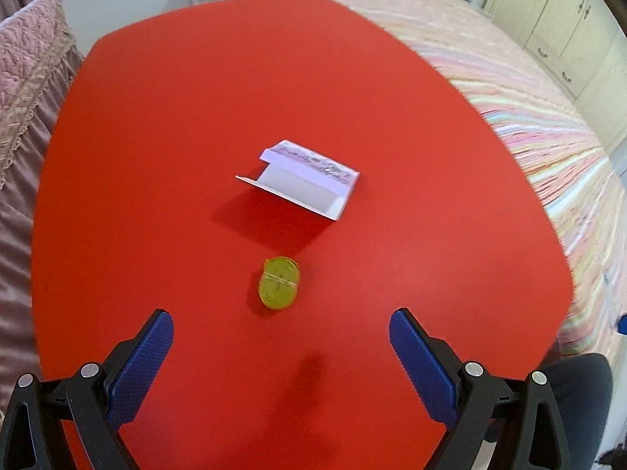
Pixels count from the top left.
Q1. True or false: the white folded card at x=305, y=180 is not larger than the yellow scrap at x=279, y=283 in real life?
A1. False.

Q2. Would the yellow scrap at x=279, y=283 fit inside a box that only just holds the white folded card at x=305, y=180?
A2. Yes.

Q3. If a waterline drawn on the image rose steadily from its bottom edge, which of the yellow scrap at x=279, y=283 or the white folded card at x=305, y=180 would it reach first?
A3. The yellow scrap.

